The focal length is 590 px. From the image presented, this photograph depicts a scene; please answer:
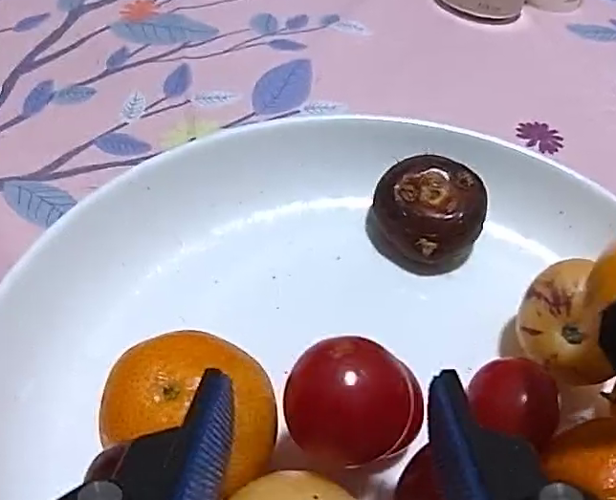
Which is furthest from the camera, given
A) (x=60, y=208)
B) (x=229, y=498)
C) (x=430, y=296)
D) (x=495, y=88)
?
(x=495, y=88)

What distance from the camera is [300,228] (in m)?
0.218

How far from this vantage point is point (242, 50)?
31.9cm

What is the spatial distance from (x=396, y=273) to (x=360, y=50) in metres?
0.171

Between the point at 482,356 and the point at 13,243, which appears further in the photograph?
the point at 13,243

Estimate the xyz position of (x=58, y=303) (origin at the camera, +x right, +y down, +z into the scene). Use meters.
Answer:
(-0.079, 0.017, 0.173)

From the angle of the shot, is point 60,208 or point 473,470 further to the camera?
point 60,208

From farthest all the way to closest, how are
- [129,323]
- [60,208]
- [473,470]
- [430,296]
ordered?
[60,208], [430,296], [129,323], [473,470]

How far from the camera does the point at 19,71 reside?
306mm

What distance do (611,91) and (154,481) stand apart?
0.344m

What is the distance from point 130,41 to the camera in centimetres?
32.5

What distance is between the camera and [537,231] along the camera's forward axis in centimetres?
21.7

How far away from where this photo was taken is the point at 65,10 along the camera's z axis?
1.145 feet

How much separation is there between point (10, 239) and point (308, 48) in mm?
196

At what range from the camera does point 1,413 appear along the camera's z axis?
14.6 centimetres

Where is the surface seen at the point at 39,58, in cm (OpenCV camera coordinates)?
(-16.2, -11.4, 31.4)

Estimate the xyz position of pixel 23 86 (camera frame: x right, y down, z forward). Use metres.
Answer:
(-0.162, -0.092, 0.297)

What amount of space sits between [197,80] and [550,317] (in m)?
0.217

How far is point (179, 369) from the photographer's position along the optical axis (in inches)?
5.39

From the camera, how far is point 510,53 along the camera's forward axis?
34.3cm

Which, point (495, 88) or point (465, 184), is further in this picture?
point (495, 88)

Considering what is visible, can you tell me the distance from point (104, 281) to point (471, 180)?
0.437 feet
